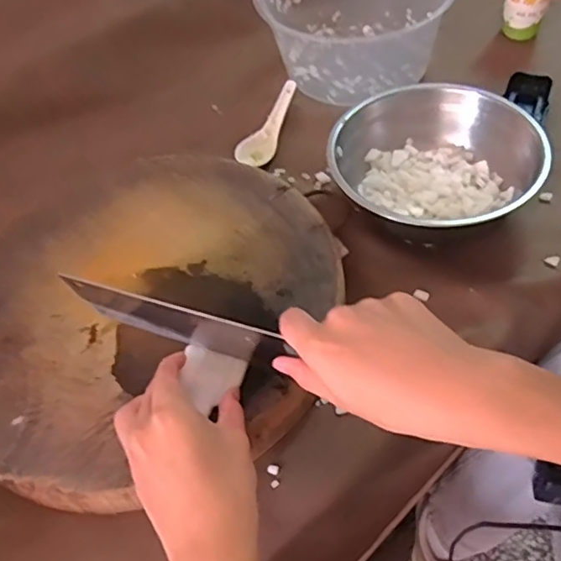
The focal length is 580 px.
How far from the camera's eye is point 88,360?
49.5cm

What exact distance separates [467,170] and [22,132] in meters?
0.50

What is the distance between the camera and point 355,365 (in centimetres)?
33.3

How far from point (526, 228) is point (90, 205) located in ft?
1.45

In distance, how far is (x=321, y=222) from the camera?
555 millimetres

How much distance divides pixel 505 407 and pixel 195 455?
188mm

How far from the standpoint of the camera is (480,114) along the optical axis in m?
0.60

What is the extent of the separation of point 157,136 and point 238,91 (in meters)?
0.12

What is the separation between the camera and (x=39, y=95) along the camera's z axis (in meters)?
0.71

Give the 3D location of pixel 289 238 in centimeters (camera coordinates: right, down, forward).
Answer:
(1.0, -3.8, 55.0)

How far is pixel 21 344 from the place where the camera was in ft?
1.69

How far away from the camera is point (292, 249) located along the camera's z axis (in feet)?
1.78

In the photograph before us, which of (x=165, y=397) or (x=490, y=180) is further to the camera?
(x=490, y=180)

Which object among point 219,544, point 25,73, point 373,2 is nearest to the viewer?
point 219,544

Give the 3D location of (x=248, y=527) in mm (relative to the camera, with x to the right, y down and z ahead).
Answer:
(-19, 151, 347)

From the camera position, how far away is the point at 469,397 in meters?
0.30

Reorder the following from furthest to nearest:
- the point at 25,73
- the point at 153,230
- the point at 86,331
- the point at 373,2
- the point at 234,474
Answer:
the point at 373,2
the point at 25,73
the point at 153,230
the point at 86,331
the point at 234,474

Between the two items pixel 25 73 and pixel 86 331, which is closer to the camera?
pixel 86 331

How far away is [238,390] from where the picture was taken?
44.5 centimetres

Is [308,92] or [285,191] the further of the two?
[308,92]

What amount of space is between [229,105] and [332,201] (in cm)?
21.9

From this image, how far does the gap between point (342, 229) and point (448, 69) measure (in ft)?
1.05

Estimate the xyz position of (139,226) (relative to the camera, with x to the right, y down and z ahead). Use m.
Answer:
(-0.134, -0.051, 0.584)
